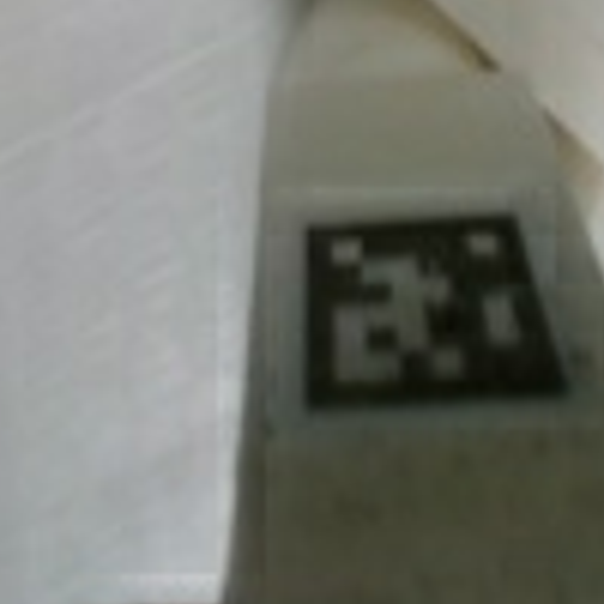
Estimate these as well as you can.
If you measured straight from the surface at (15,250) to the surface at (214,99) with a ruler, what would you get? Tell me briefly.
Close to 3.2 centimeters.

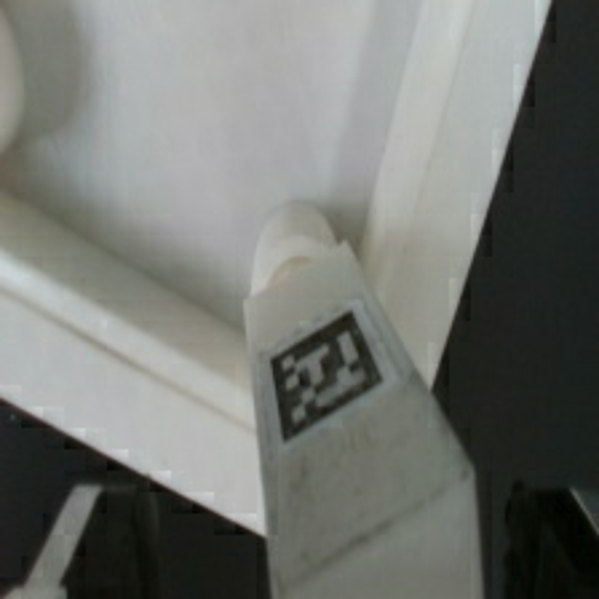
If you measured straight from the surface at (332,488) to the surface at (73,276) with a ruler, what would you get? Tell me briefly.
Close to 10.3 centimeters.

